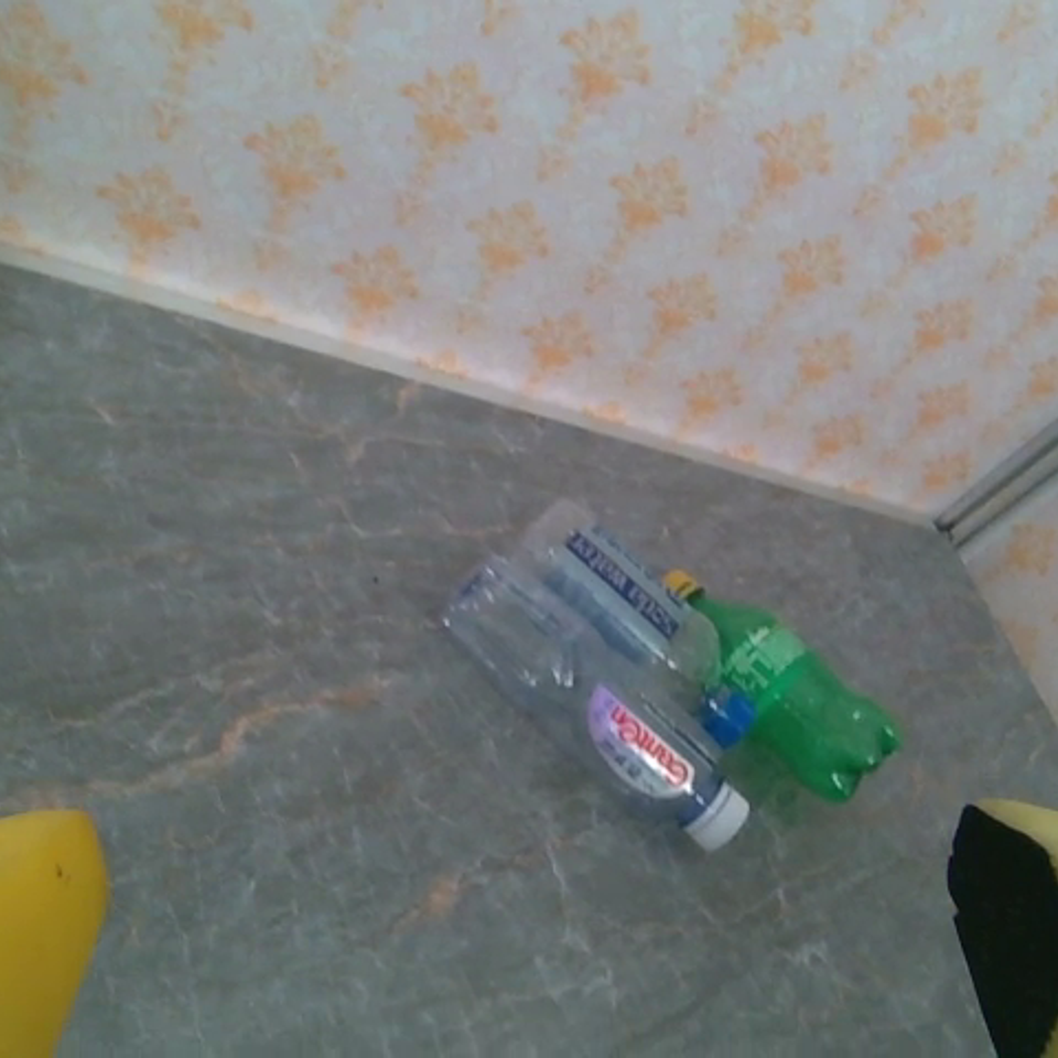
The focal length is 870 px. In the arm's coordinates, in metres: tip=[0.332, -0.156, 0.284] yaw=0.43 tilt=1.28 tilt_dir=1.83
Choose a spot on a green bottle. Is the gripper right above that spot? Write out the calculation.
Green bottle: pixel (832, 732)
Where the gripper would land: below the picture
Gap right in the picture ≈ 0.299 m
Gap up in the picture ≈ 0.211 m
Picture right, in the arm's axes = (cos(yaw), sin(yaw)) = (cos(0.43), sin(0.43)) = (0.909, 0.417)
Picture up, in the arm's axes = (-sin(yaw), cos(yaw)) = (-0.417, 0.909)
Move = gap right · picture right + gap up · picture up = 0.299 · (0.909, 0.417) + 0.211 · (-0.417, 0.909) = (0.184, 0.316) m
New position = tip + move = (0.332, -0.156) + (0.184, 0.316) = (0.516, 0.160) m
Distance to move = √(0.184² + 0.316²) = 0.366 m
Lined up (within 0.02 m)? 0.366 ≥ 0.02, so no
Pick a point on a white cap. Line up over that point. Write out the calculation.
White cap: pixel (713, 827)
Where the gripper would land: below the picture
Gap right in the picture ≈ 0.230 m
Gap up in the picture ≈ 0.154 m
Picture right, in the arm's axes = (cos(yaw), sin(yaw)) = (cos(0.43), sin(0.43)) = (0.909, 0.417)
Picture up, in the arm's axes = (-sin(yaw), cos(yaw)) = (-0.417, 0.909)
Move = gap right · picture right + gap up · picture up = 0.230 · (0.909, 0.417) + 0.154 · (-0.417, 0.909) = (0.145, 0.236) m
New position = tip + move = (0.332, -0.156) + (0.145, 0.236) = (0.477, 0.080) m
Distance to move = √(0.145² + 0.236²) = 0.277 m
Already lined up (within 0.02 m)? 0.277 ≥ 0.02, so no
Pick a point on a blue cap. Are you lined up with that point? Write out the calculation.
Blue cap: pixel (728, 717)
Where the gripper would land: below the picture
Gap right in the picture ≈ 0.247 m
Gap up in the picture ≈ 0.217 m
Picture right, in the arm's axes = (cos(yaw), sin(yaw)) = (cos(0.43), sin(0.43)) = (0.909, 0.417)
Picture up, in the arm's axes = (-sin(yaw), cos(yaw)) = (-0.417, 0.909)
Move = gap right · picture right + gap up · picture up = 0.247 · (0.909, 0.417) + 0.217 · (-0.417, 0.909) = (0.134, 0.300) m
New position = tip + move = (0.332, -0.156) + (0.134, 0.300) = (0.466, 0.144) m
Distance to move = √(0.134² + 0.300²) = 0.329 m
Lined up (within 0.02 m)? 0.329 ≥ 0.02, so no
